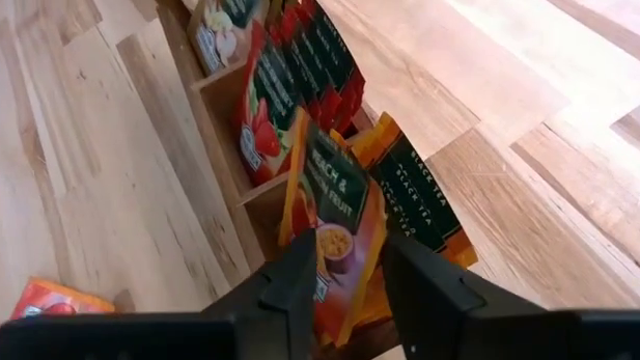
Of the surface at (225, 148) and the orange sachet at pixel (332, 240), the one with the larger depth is the surface at (225, 148).
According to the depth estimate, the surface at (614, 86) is 18.6 cm from the camera.
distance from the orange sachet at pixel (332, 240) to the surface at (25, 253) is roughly 24.2 cm
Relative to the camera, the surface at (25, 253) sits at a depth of 23.3 cm.
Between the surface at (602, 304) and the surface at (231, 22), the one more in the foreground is the surface at (602, 304).
